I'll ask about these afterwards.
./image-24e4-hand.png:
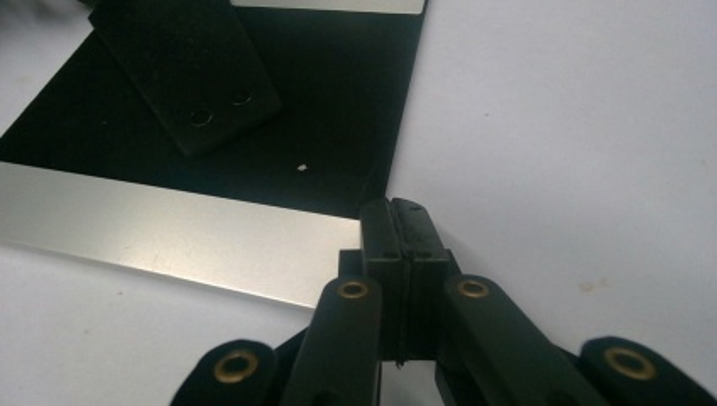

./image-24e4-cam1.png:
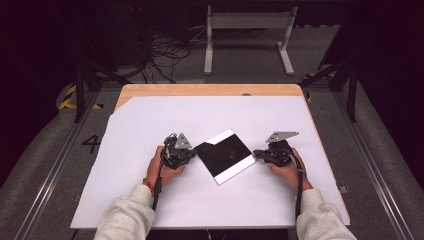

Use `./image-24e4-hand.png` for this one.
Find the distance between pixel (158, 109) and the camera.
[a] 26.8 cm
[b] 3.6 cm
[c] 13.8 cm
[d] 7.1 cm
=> c
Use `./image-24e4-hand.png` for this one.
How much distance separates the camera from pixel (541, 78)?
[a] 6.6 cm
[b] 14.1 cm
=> b
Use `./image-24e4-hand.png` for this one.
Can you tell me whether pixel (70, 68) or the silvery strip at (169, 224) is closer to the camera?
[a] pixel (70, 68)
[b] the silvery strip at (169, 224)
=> b
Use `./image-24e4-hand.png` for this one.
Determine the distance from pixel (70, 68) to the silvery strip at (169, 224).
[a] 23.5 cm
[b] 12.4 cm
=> b
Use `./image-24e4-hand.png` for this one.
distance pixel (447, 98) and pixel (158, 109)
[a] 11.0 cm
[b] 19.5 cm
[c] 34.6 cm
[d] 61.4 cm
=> a
